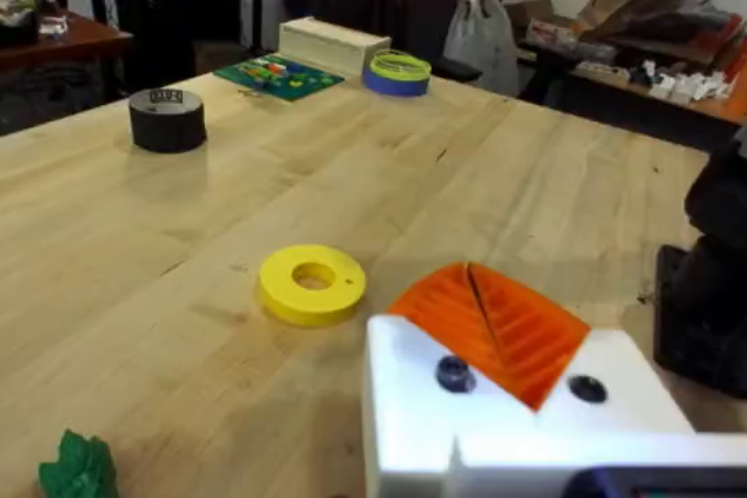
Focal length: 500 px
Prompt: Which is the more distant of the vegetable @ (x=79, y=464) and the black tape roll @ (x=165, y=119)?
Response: the black tape roll

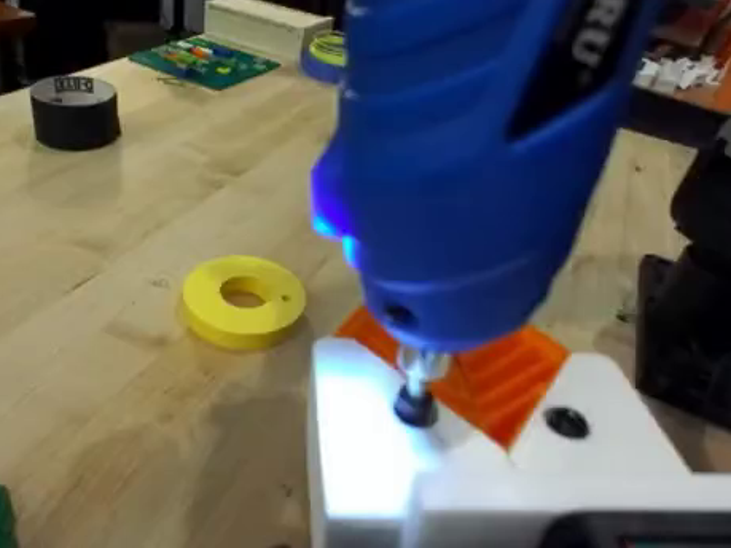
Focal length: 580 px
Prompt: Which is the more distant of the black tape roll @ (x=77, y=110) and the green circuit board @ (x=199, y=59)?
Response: the green circuit board

